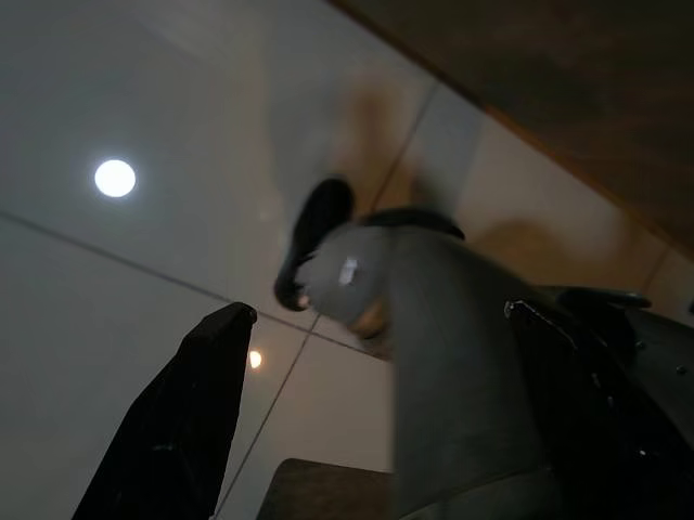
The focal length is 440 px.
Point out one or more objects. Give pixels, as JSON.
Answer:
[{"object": "blurry grey robot leg", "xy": [445, 356]}, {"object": "pale tiled floor", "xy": [119, 294]}]

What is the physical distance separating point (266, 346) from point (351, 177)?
0.273 metres

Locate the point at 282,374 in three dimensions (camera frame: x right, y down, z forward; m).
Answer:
(-0.103, 0.174, 0.666)

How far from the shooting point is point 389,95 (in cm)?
59.3

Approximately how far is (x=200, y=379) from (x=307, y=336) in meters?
0.595

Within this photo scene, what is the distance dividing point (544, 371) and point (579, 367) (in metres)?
0.013

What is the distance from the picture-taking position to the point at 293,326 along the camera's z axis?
651 millimetres

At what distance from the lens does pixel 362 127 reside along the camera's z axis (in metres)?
0.595

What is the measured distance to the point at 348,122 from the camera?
0.588 m

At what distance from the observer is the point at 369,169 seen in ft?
2.016

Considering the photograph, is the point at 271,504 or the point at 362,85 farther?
the point at 271,504

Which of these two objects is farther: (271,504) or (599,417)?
(271,504)

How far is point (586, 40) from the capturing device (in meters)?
0.370

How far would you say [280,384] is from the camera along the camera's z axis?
2.201ft

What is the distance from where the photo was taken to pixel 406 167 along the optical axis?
24.75 inches

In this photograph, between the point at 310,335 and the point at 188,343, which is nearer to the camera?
the point at 188,343

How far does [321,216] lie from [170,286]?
221mm

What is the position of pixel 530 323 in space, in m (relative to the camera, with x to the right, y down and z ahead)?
(0.041, 0.015, 0.101)
